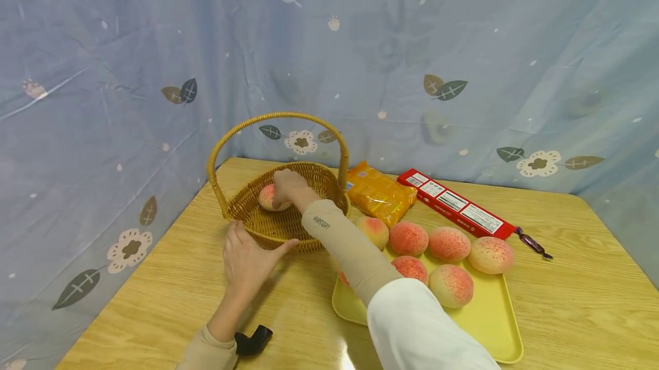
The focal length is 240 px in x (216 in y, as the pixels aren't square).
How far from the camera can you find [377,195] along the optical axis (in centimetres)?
57.6

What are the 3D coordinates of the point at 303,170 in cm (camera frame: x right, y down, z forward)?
(-6.4, -4.4, 61.3)

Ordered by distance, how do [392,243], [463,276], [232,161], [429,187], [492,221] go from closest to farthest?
[463,276], [392,243], [492,221], [429,187], [232,161]

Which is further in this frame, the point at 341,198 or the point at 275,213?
the point at 275,213

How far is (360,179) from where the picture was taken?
2.039 feet

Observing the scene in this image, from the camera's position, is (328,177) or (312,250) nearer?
(312,250)

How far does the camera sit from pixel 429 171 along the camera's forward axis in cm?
67.6

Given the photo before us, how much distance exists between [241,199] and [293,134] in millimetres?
247

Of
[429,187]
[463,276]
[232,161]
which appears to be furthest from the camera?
[232,161]

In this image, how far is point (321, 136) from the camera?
0.66 m

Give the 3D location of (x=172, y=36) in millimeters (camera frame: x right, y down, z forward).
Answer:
(-299, -315, 459)

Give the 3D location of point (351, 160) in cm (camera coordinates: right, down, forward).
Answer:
(6.7, -7.8, 68.6)

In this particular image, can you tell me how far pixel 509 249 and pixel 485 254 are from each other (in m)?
0.04

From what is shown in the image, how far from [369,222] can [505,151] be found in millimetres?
409

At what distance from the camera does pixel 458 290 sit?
0.38 m

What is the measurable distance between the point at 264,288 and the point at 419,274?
0.912 feet

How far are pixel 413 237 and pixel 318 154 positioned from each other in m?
0.38

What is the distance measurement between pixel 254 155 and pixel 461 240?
1.968ft

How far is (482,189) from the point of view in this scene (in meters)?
0.66

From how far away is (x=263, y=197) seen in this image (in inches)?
20.96

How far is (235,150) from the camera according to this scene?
0.74 metres

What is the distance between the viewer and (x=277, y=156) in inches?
28.65

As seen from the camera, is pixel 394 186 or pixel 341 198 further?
pixel 394 186
